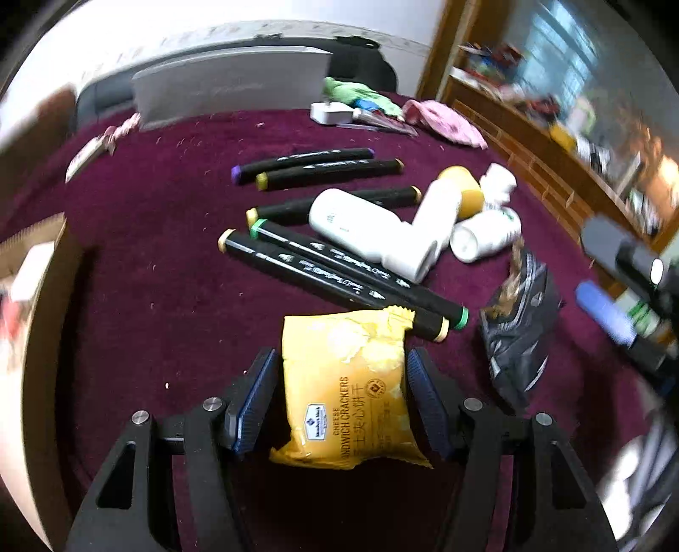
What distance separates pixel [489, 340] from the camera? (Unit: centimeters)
11.4 centimeters
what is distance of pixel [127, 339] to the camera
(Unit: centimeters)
10.8 centimeters
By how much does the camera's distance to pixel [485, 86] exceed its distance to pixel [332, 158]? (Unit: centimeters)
52.0 centimeters
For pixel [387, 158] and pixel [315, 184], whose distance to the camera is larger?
pixel [387, 158]
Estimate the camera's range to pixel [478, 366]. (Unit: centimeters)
13.8 centimeters
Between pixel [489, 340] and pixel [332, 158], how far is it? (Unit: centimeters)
19.8 centimeters
